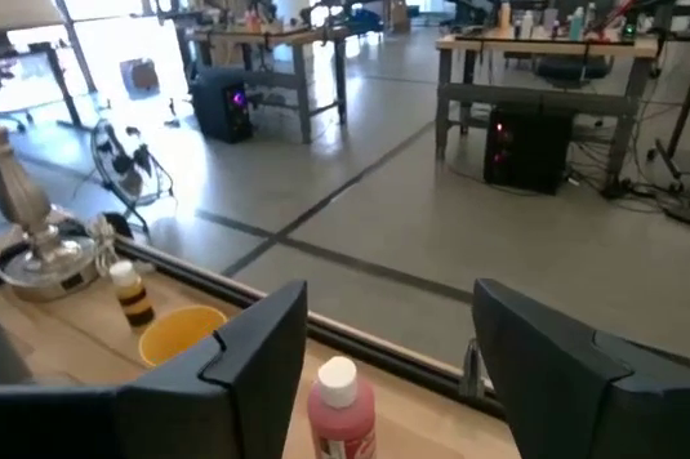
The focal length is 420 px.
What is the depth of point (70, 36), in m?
3.83
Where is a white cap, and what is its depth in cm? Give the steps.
Pixel: (338, 371)
Endpoints: (337, 356), (337, 408)
Size in pixels = 408 − 356 = 52 px
Actual size ≈ 3.4 cm
Depth = focal length × actual size / size in pixels = 420 × 3.4 / 52 = 27.5 cm
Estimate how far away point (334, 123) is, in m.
3.98
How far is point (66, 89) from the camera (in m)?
3.93
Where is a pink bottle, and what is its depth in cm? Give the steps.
Pixel: (341, 399)
Endpoints: (308, 411), (374, 409)
Size in pixels = √((374 − 308)² + (411 − 409)²) = 66 px
Actual size ≈ 4.6 cm
Depth = focal length × actual size / size in pixels = 420 × 4.6 / 66 = 29.3 cm
